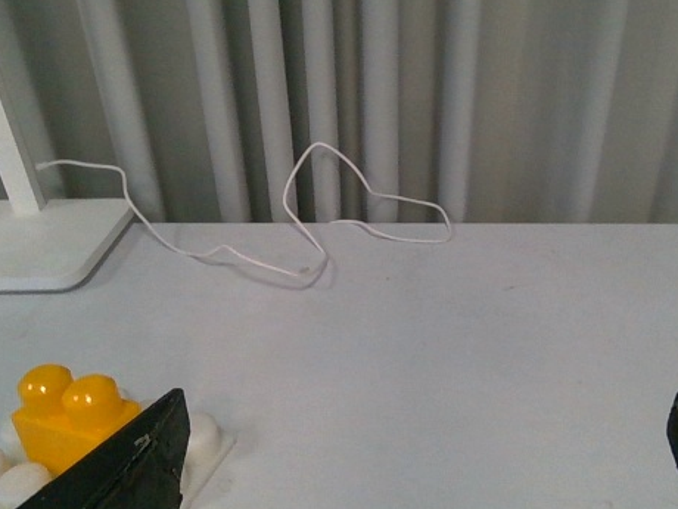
<question>What depth would a depth sensor at the camera report for the point at (600, 493)?</question>
<answer>30.8cm</answer>
<question>Is there a yellow block in view? Yes or no?</question>
<answer>yes</answer>
